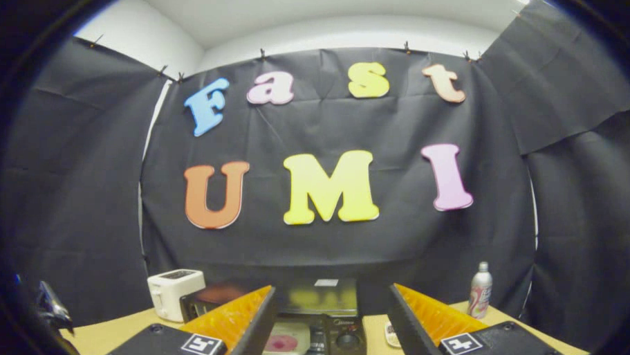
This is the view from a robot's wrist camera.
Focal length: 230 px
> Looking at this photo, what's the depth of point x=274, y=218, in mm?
Close to 807 millimetres.
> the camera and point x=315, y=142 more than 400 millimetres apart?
yes
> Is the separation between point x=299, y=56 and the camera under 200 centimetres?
yes
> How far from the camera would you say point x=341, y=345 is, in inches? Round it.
Its depth is about 9 inches.
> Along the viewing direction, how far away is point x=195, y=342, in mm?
Around 55 millimetres.
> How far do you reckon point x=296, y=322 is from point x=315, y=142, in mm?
approx 736 millimetres
